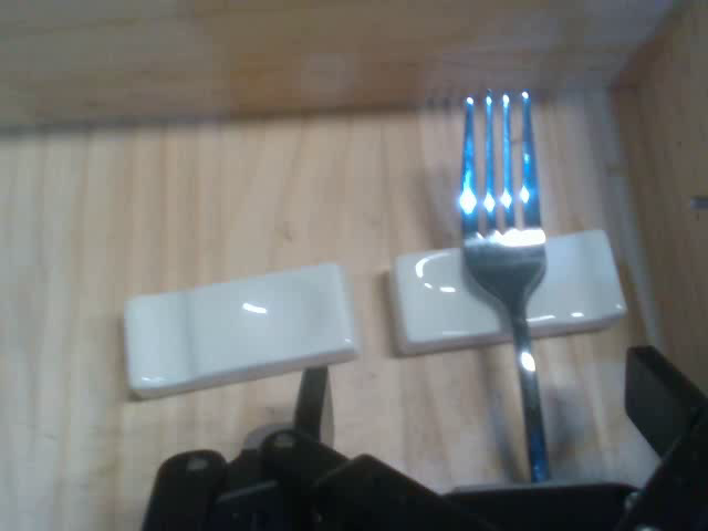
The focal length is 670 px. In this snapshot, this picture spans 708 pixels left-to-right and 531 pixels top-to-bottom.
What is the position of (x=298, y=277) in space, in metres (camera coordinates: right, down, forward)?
(-0.019, 0.004, 0.226)

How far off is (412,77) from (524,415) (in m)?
0.126

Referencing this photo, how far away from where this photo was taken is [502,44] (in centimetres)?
23.4

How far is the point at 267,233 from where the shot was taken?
24.9 cm

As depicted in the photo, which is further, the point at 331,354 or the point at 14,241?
the point at 14,241

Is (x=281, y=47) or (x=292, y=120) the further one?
(x=292, y=120)

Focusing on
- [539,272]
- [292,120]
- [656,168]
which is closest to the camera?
[539,272]

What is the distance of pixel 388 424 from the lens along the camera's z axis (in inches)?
8.87

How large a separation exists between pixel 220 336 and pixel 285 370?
0.025 metres

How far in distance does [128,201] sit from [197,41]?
6.8 cm

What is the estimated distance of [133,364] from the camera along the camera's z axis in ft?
0.714

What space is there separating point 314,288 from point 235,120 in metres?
0.082

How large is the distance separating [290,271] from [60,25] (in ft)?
0.345

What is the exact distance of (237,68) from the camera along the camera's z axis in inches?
9.24

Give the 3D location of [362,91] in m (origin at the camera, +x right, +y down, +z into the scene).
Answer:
(0.003, -0.065, 0.252)

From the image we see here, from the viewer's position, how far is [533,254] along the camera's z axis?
8.59 inches

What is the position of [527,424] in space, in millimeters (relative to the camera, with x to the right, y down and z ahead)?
(55, 51, 214)

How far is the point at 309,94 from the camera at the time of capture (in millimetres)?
252

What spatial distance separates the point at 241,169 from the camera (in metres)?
0.257

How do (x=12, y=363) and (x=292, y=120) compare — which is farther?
(x=292, y=120)

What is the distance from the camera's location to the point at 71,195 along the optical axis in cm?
25.5

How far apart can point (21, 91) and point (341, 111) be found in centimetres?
11.5

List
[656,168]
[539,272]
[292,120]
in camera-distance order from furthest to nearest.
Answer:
[292,120] → [656,168] → [539,272]
